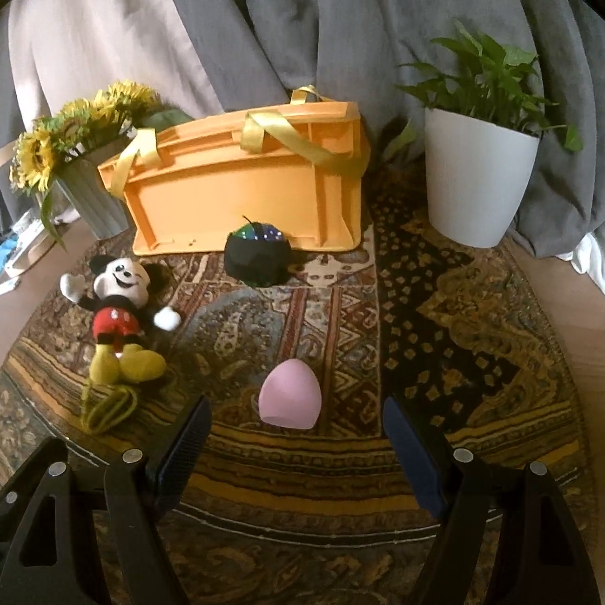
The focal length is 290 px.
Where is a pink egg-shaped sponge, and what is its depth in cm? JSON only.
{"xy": [291, 391], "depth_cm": 16.4}
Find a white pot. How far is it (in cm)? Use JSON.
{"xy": [480, 164], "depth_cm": 21.4}
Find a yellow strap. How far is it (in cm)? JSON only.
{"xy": [141, 150], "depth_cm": 21.8}
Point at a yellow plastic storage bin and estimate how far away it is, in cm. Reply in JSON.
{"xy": [185, 205], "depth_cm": 28.5}
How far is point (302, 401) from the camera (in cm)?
16.0
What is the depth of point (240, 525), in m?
0.137
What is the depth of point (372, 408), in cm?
18.2
